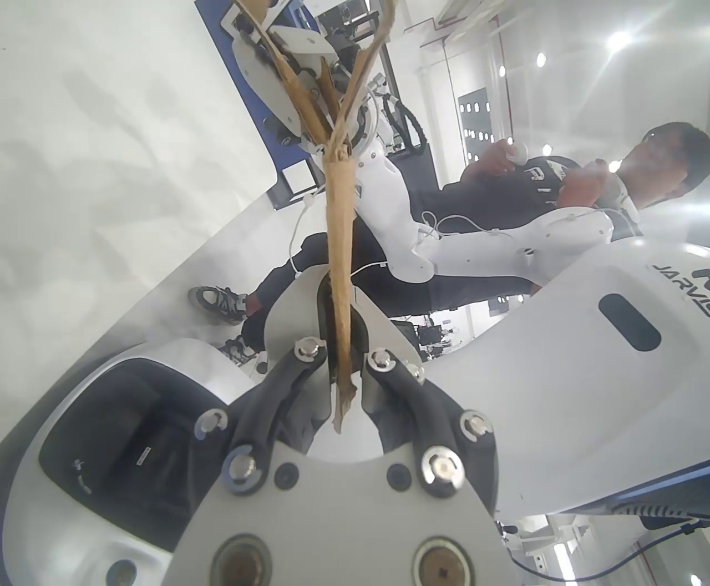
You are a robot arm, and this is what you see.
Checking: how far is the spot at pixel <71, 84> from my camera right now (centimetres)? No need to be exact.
About 22 centimetres
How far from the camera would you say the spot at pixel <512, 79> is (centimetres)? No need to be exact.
About 589 centimetres
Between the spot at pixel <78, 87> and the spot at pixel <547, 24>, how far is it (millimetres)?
About 7952 millimetres
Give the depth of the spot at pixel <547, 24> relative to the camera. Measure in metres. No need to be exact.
About 4.61 metres
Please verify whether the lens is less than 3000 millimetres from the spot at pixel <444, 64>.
Nope
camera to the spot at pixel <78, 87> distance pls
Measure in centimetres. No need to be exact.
About 23 centimetres
